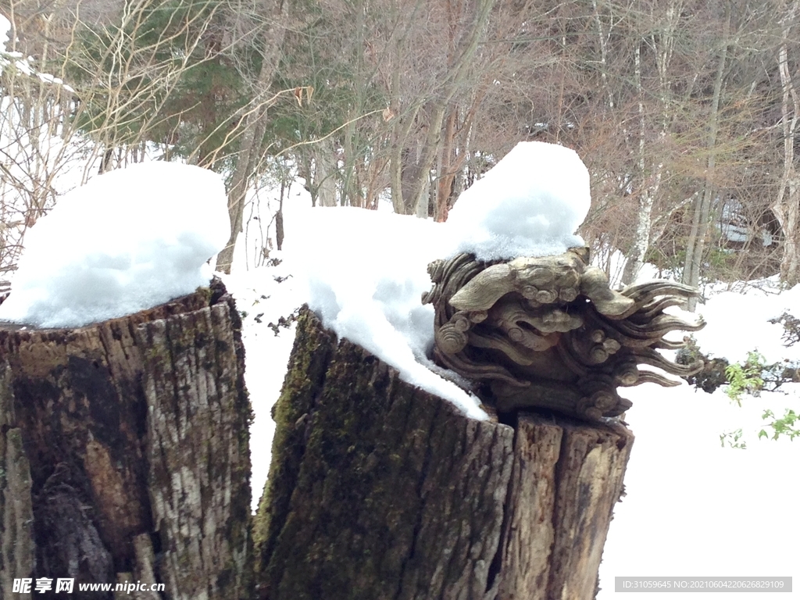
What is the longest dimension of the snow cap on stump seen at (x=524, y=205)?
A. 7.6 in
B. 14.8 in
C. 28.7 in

A

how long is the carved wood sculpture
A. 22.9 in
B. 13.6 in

B

